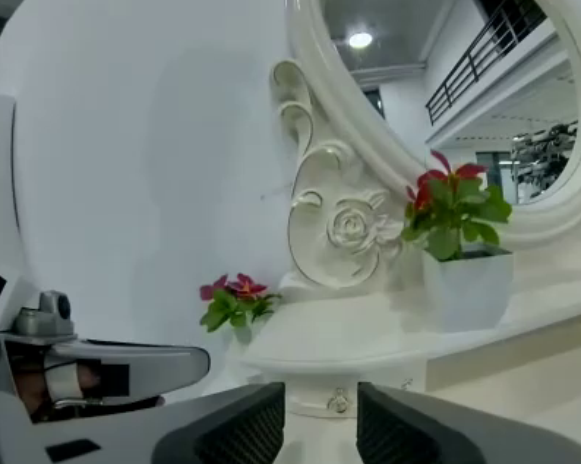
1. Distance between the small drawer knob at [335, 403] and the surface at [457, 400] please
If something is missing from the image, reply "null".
The distance of the small drawer knob at [335, 403] from the surface at [457, 400] is about 13.1 cm.
